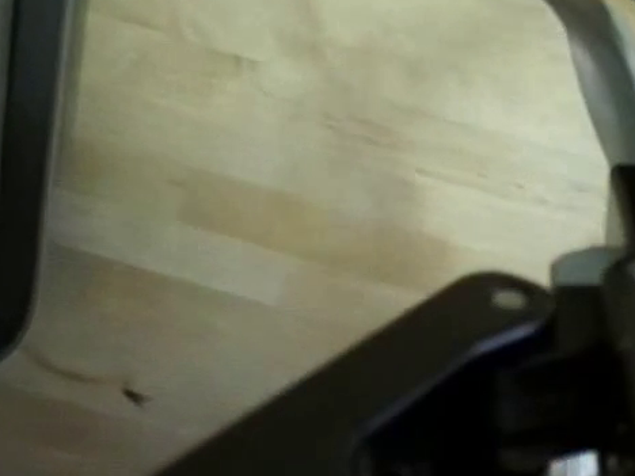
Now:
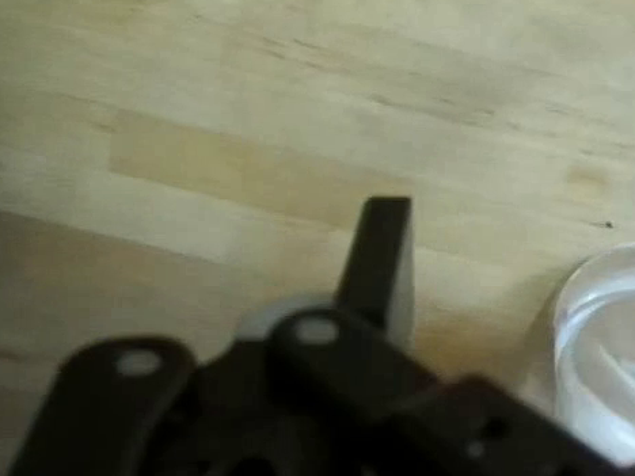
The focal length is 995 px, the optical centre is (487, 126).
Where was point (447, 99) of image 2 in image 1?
[482, 172]
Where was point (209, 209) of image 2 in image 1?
[265, 258]
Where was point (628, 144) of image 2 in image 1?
out of view
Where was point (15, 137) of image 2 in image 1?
[97, 187]
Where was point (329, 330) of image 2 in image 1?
on the gripper
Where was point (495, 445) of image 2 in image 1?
on the gripper
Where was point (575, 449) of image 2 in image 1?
on the gripper
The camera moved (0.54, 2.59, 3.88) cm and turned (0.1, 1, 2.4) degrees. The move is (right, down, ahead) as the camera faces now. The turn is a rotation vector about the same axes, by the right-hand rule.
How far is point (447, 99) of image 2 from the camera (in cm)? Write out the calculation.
Same point in image 1: (482, 172)
Lens distortion: small
With the camera's turn undone = (482, 172) rotated by (-0.1, -1, -2.4) degrees = (467, 174)
Parallax in y = 174 - 99 = 75 px
Pixels from centre = 174 - 126 = 48 px
Depth = (focal length * move down - pixels from centre * move ahead) / parallax = (995 * 2.59 - 48 * 3.88) / 75 = (2577.05 - 186.24) / 75 = 2390.81 / 75 = 31.9 cm
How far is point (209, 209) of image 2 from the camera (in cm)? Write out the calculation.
Same point in image 1: (265, 258)
Lens distortion: small
With the camera's turn undone = (265, 258) rotated by (-0.1, -1, -2.4) degrees = (252, 270)
Parallax in y = 270 - 209 = 61 px
Pixels from centre = 270 - 126 = 144 px
Depth = (focal length * move down - pixels from centre * move ahead) / parallax = (995 * 2.59 - 144 * 3.88) / 61 = (2577.05 - 558.72) / 61 = 2018.33 / 61 = 33.1 cm
